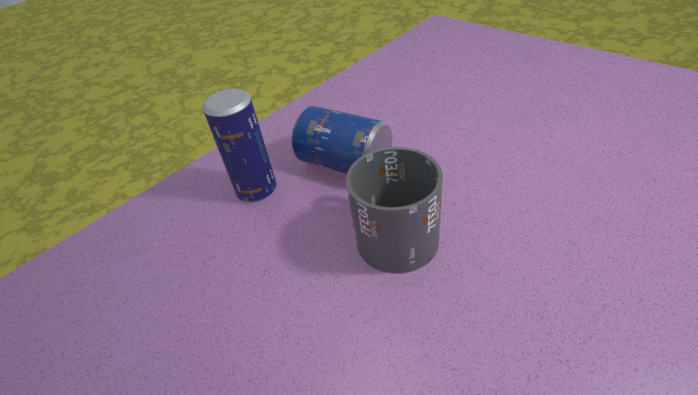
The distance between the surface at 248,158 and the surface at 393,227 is 19.9 cm.
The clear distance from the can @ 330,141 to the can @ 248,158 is 3.3 cm.
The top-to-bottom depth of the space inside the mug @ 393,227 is 9.0 cm.
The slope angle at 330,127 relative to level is 28 deg.
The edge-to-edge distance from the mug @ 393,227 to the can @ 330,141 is 1.6 cm.
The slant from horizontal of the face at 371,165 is 89 deg.
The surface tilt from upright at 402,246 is 1 deg.
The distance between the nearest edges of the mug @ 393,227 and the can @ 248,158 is 11.9 cm.
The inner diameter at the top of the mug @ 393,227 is 8.4 cm.
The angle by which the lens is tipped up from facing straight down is 47 deg.
